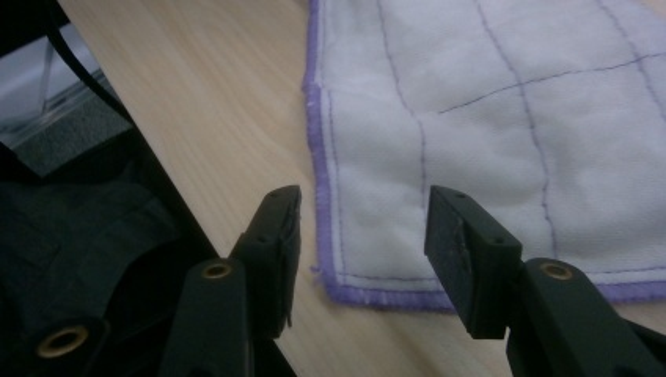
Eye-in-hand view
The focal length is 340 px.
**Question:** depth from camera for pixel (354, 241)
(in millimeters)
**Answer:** Looks like 137 mm.

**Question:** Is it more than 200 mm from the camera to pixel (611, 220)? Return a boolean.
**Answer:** False

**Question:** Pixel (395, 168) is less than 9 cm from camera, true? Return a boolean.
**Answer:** False

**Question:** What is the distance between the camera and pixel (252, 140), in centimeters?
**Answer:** Approximately 16.3 cm.

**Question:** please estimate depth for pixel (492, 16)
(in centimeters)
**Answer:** It's roughly 17.7 cm from the lens.

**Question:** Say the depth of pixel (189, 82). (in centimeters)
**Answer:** 18.3 cm.

